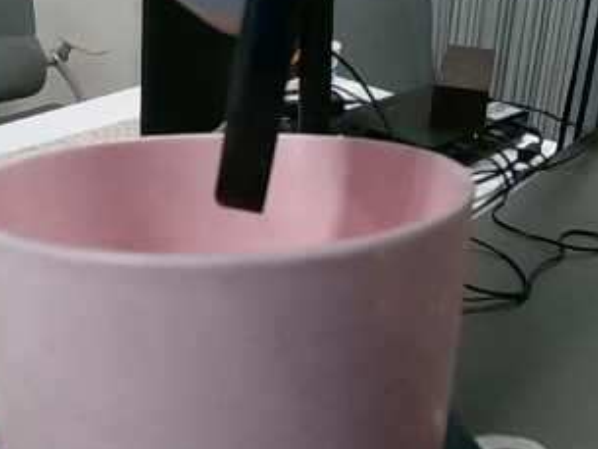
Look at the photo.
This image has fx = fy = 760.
I need to know if the surface at x=471, y=159 is closer than 40 centimeters to the camera. Answer yes or no.
No
how far is the surface at x=546, y=6 from the surface at x=202, y=328 in real life
No need to be exact.
~246 centimeters
Measure the surface at x=471, y=159 to the surface at x=57, y=385, straight line. No need to be exact.
~105 centimeters
Which object, the surface at x=267, y=361 or the surface at x=477, y=144, has more distance to the camera?
The surface at x=477, y=144
What is the distance between the camera and the surface at x=438, y=285? No need to be exact.
~9 centimeters
The surface at x=57, y=385 or the surface at x=546, y=6: which one is farther away from the camera?
The surface at x=546, y=6
Based on this photo, what's the distance between the surface at x=477, y=144 and the surface at x=438, y=285? No need to be exact.
~107 centimeters
What's the camera depth reading for the surface at x=202, y=328? No need to be exact.
~8 centimeters
